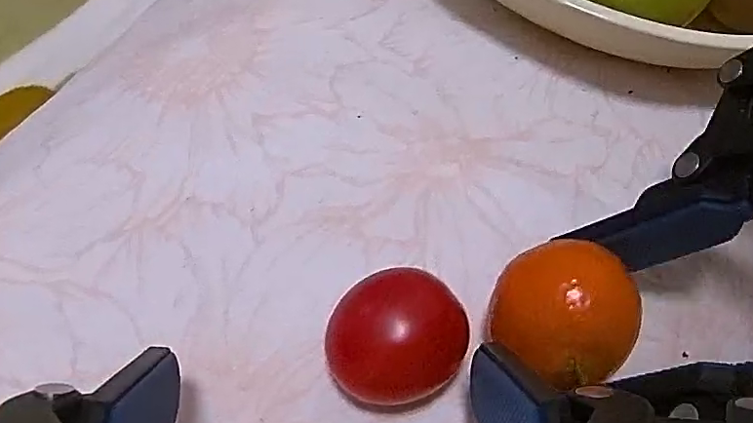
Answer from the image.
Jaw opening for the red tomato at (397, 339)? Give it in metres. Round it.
about 0.03 m
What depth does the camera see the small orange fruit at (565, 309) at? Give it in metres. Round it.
about 0.15 m
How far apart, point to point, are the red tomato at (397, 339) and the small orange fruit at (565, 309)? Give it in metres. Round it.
about 0.04 m
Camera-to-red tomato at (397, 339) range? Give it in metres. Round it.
about 0.16 m
